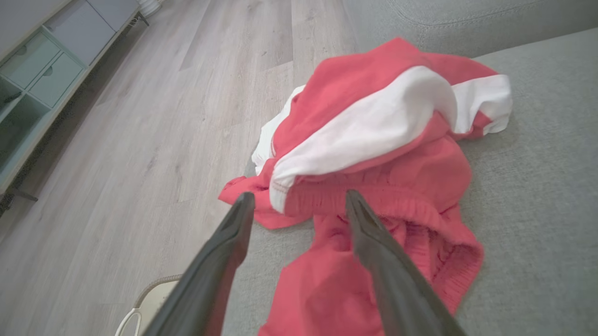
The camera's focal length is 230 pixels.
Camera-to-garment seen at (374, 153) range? 10.4 centimeters
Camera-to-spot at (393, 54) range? 13.0 centimeters
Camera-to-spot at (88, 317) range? 67.2 centimeters
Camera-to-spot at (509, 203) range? 14.7 centimeters
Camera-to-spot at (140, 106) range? 128.6 centimeters
